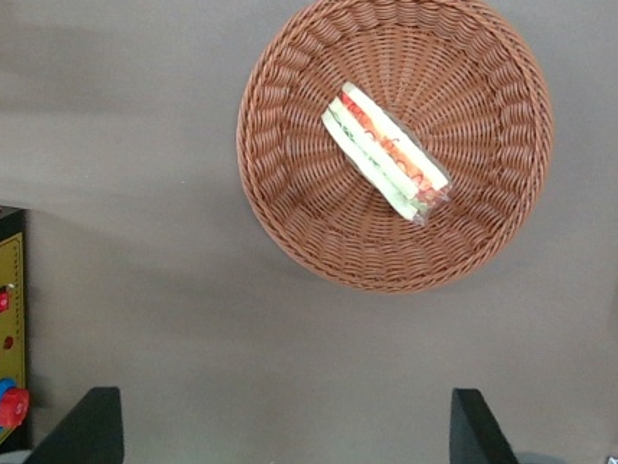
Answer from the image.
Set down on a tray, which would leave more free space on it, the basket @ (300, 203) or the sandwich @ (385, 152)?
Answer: the sandwich
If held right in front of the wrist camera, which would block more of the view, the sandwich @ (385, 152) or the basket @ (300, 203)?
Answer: the basket
